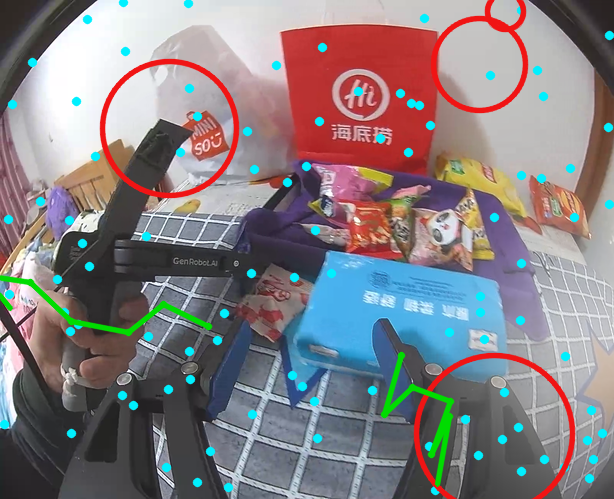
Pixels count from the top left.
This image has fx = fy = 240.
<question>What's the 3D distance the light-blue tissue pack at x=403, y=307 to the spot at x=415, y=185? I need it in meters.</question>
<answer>0.25 meters</answer>
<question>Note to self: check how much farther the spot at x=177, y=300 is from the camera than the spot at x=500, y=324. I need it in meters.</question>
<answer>0.11 meters</answer>
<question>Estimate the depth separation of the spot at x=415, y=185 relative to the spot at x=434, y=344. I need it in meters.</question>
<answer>0.20 meters</answer>
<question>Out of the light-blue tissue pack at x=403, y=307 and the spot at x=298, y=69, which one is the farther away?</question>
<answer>the spot at x=298, y=69</answer>
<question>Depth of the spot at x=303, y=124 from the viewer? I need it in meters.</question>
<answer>0.34 meters</answer>
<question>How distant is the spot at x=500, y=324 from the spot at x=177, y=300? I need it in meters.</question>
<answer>0.31 meters</answer>
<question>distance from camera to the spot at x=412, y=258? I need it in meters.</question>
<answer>0.23 meters</answer>
